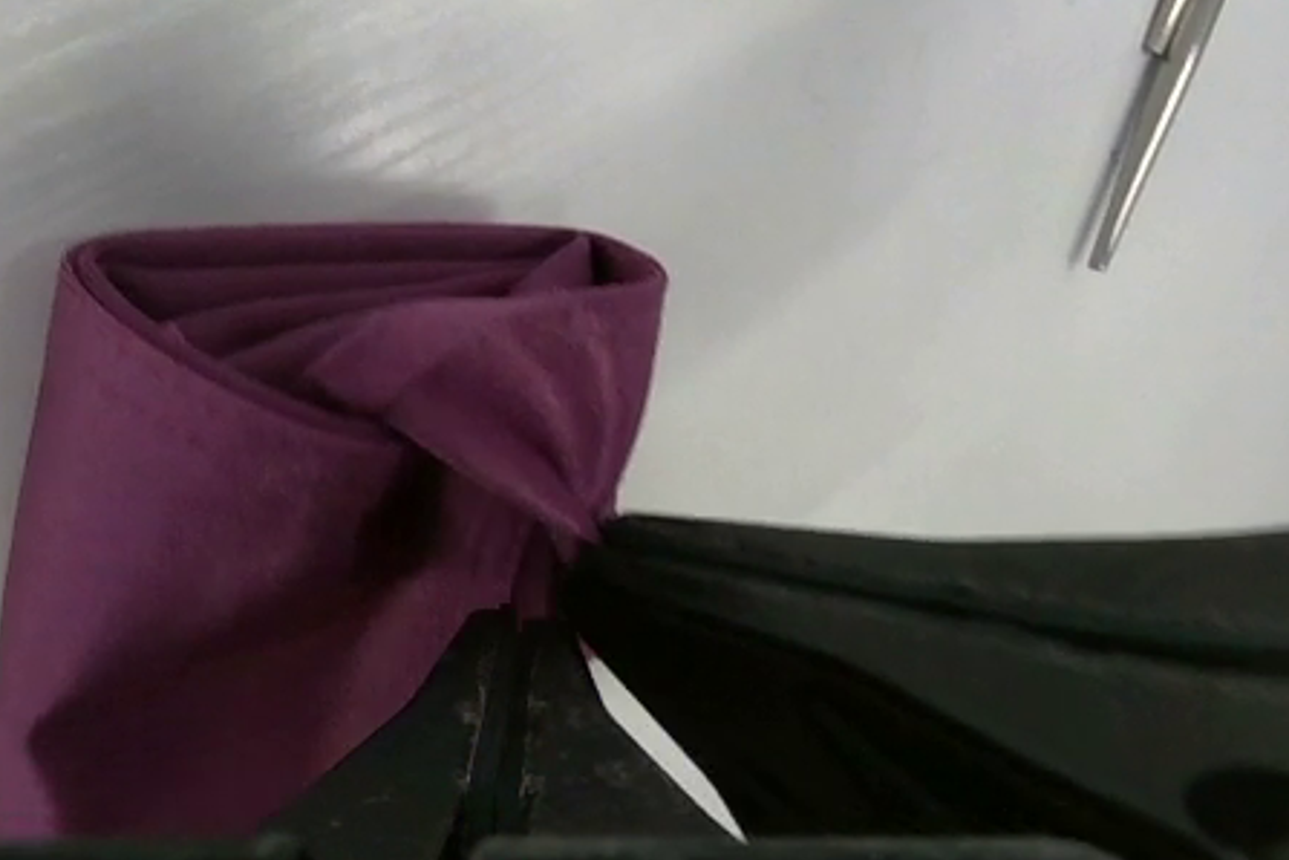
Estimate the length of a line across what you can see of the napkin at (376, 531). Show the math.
Actual size: about 6.6 cm
Edges: (15, 531), (595, 531)
Size in pixels = 595 - 15 = 580 px
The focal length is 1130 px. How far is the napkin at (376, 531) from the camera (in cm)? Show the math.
Depth = focal length * actual size / size in pixels = 1130 * 6.6 / 580 = 12.9 cm
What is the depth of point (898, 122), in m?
0.207
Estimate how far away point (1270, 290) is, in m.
0.343
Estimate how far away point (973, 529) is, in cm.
28.1
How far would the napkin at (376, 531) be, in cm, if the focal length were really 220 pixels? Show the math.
Depth = focal length * actual size / size in pixels = 220 * 6.6 / 580 = 2.5 cm
